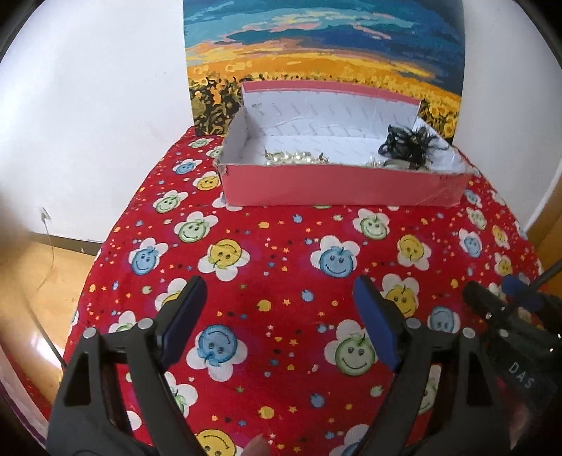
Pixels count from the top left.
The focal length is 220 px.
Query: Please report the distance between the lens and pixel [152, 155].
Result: 42.6 centimeters.
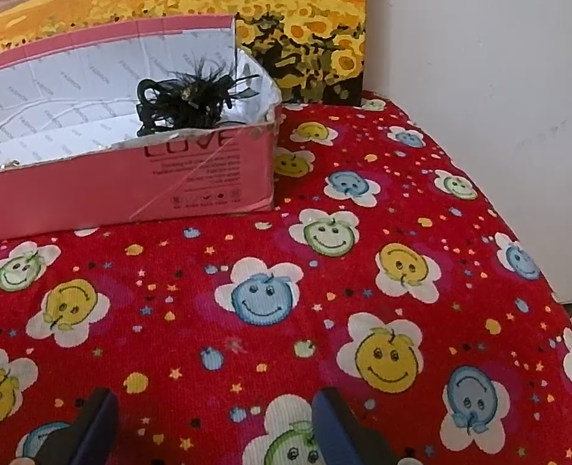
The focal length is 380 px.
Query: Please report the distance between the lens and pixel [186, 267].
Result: 16.9 centimeters.
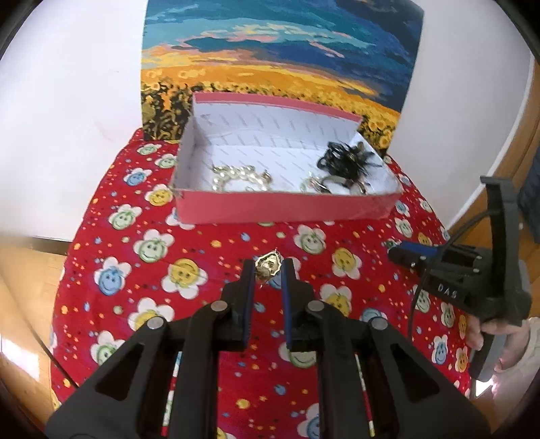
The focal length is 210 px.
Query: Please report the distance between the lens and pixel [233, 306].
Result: 7.5 centimeters.
